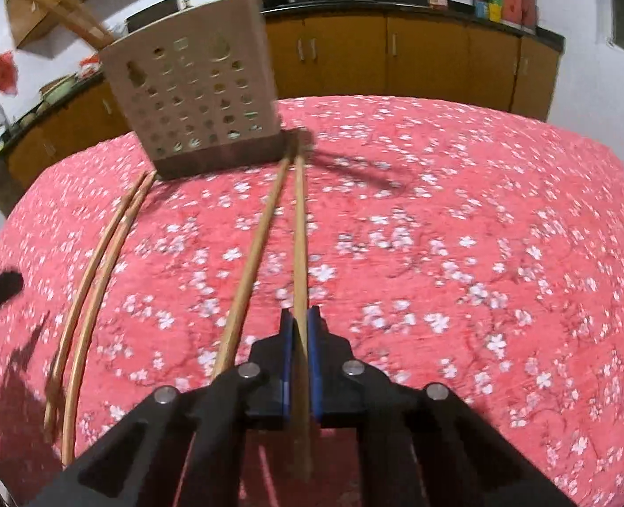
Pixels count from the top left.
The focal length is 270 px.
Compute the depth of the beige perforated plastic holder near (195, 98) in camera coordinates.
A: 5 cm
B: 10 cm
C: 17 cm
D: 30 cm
C
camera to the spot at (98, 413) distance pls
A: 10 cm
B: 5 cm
A
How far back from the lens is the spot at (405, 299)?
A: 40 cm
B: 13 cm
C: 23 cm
B
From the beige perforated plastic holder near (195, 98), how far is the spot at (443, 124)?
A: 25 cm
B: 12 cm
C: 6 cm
A
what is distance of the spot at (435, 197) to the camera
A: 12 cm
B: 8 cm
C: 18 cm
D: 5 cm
C
